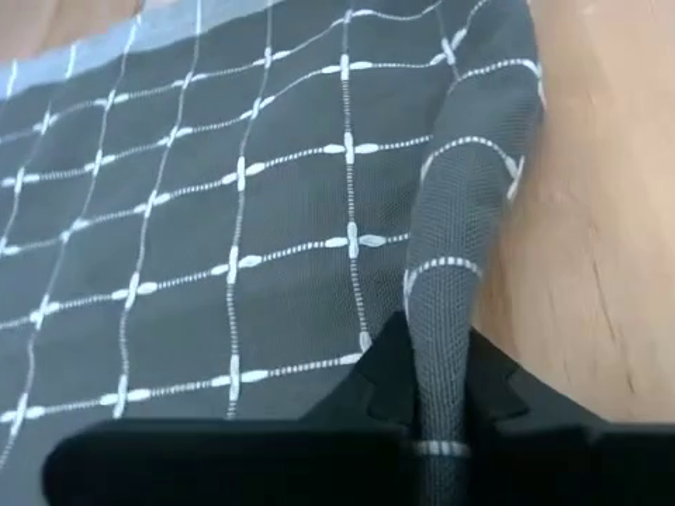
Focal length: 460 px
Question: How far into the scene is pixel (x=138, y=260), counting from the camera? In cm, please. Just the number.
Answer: 16.7

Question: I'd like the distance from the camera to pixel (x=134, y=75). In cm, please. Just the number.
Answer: 21.9

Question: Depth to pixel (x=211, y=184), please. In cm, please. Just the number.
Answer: 17.1

